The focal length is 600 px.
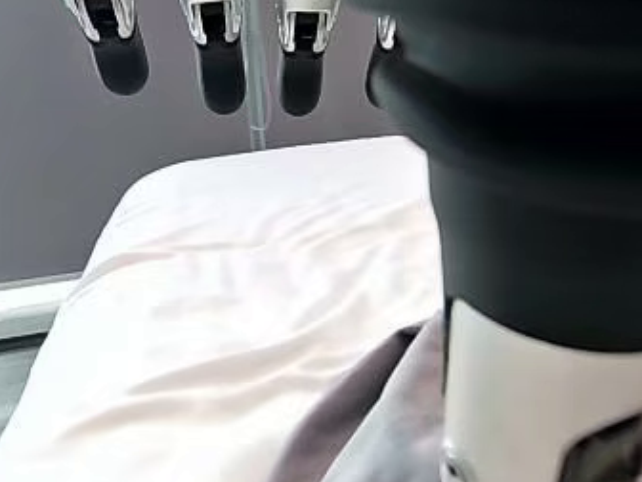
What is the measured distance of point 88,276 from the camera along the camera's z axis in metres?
0.533

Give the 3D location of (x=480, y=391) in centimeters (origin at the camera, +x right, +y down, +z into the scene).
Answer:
(2.1, 1.9, 8.0)

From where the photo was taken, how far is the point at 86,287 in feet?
1.666

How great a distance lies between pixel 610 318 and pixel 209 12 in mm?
137

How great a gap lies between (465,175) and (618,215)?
0.59 inches

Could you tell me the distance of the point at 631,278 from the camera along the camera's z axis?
0.212 ft

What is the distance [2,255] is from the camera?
1.326 metres

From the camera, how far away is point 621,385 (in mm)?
72

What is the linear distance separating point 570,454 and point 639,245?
1.18 inches

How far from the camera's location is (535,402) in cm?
7.6

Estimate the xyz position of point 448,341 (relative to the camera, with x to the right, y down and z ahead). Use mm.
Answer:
(17, 14, 84)

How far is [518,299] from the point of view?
7.1 centimetres

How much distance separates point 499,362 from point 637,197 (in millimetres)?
28

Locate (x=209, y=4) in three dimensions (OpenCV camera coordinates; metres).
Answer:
(-0.031, -0.066, 0.162)

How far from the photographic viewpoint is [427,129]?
6.5cm

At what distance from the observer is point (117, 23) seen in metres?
0.158
